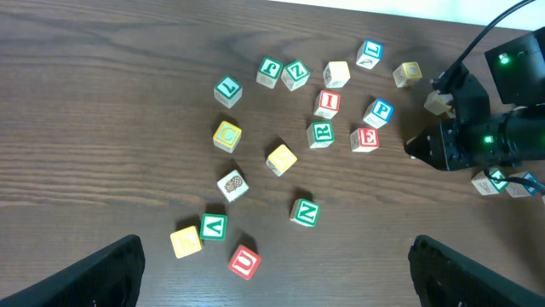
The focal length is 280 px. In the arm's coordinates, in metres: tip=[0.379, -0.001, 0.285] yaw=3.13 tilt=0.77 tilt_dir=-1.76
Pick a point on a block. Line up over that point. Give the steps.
Block: at (184, 238)
Where the gripper would land: (235, 241)
Offset right in the image ≈ -0.063 m
Offset up in the image ≈ 0.002 m
Image right, in the arm's axes = (cos(yaw), sin(yaw)) = (cos(3.13), sin(3.13)) = (-1.000, 0.012)
Image up, in the arm's axes = (-sin(yaw), cos(yaw)) = (-0.012, -1.000)
Move = offset right * image right + offset up * image up = -0.063 * (-1.000, 0.012) + 0.002 * (-0.012, -1.000) = (0.063, -0.003) m
Target = tip + move = (0.379, -0.001) + (0.063, -0.003) = (0.442, -0.004) m
Length of the move = sqrt(0.063^2 + (-0.003)^2) = 0.063 m
Lined up before the move (within 0.02 m)? 0.063 >= 0.02, so no
